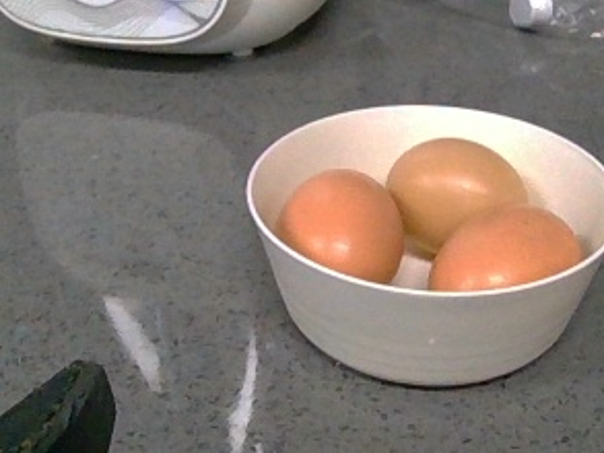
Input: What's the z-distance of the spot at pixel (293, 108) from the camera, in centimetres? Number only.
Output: 42.6
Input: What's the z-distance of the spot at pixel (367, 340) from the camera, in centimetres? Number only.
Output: 23.5
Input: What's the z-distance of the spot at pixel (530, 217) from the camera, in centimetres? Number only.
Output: 24.9
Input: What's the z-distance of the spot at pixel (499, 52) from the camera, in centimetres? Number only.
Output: 49.2
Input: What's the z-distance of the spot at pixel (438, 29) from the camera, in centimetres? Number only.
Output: 52.8
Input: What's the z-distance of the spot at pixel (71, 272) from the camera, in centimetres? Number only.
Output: 30.5
